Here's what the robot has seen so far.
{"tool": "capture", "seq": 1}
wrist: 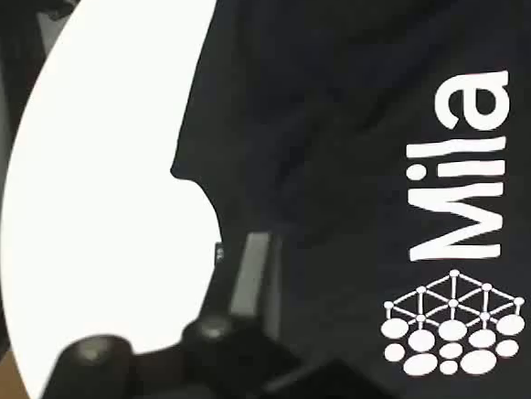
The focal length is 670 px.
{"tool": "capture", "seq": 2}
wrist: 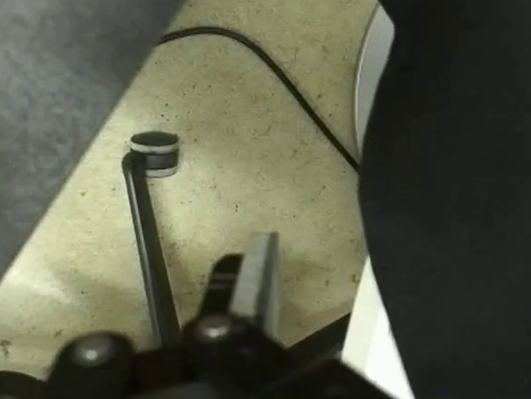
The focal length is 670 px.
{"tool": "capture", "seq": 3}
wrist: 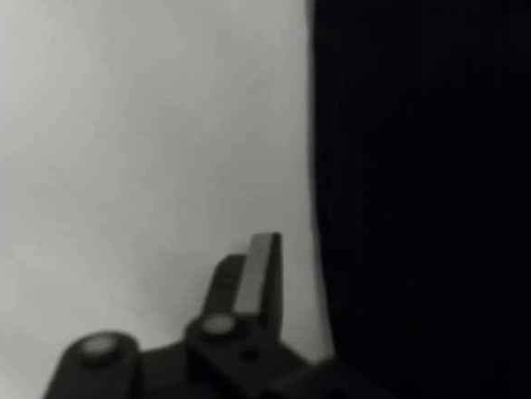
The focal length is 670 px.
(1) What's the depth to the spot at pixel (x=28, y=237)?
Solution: around 17.0 cm
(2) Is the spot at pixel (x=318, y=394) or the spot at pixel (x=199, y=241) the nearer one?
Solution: the spot at pixel (x=318, y=394)
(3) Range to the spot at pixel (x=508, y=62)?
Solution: around 15.2 cm
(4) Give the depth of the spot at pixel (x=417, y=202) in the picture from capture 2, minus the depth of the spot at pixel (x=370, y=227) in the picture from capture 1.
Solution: -28.2 cm
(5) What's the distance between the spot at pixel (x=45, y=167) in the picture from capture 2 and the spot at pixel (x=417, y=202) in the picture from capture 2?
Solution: around 9.1 cm
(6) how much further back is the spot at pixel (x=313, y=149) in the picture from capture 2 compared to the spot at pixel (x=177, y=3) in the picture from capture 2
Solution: around 96.8 cm
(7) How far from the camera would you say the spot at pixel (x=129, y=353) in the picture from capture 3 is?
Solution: around 11.2 cm
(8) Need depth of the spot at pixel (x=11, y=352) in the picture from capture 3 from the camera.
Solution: around 18.0 cm
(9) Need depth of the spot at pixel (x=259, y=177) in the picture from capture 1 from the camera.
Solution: around 45.9 cm
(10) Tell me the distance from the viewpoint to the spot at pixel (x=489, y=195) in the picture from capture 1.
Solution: around 43.3 cm
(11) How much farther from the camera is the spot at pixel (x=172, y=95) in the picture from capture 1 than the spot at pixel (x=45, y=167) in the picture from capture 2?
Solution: 29.1 cm
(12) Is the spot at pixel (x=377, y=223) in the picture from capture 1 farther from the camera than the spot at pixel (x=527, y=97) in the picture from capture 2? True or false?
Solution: true
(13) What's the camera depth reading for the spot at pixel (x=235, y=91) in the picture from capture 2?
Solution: around 106.5 cm
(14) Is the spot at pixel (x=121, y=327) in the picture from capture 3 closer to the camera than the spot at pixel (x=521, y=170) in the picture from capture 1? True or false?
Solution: true
